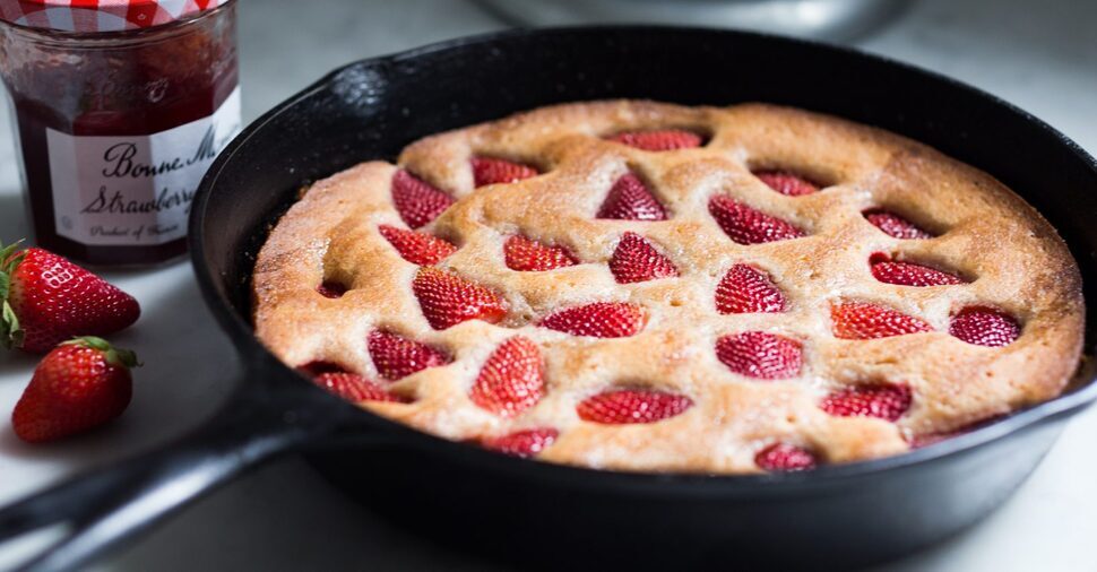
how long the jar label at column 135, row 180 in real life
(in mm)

65 millimeters

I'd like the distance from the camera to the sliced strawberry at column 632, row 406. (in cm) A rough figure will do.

52 centimeters

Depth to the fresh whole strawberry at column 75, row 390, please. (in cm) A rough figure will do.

54 centimeters

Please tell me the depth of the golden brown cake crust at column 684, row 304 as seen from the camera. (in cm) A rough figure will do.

56 centimeters

